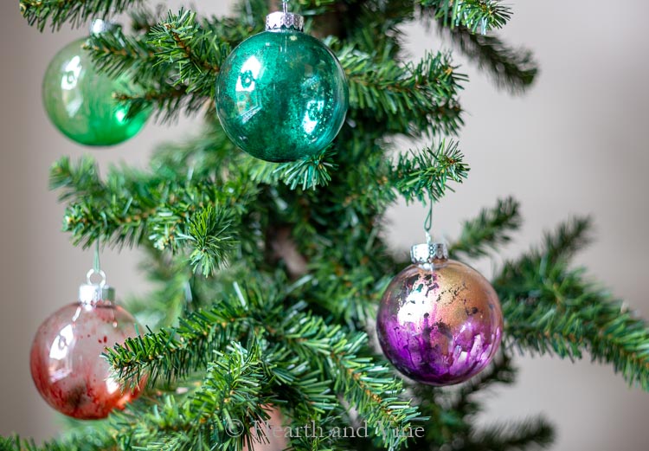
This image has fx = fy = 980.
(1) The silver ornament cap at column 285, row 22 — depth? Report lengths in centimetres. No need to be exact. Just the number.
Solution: 51
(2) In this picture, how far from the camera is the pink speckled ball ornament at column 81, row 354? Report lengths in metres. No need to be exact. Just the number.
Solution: 0.55
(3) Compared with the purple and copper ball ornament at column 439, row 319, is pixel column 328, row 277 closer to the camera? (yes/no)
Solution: no
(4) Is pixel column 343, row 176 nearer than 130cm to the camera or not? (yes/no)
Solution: yes
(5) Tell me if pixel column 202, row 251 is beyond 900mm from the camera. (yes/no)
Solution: no
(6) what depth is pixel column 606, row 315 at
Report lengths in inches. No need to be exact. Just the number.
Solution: 25
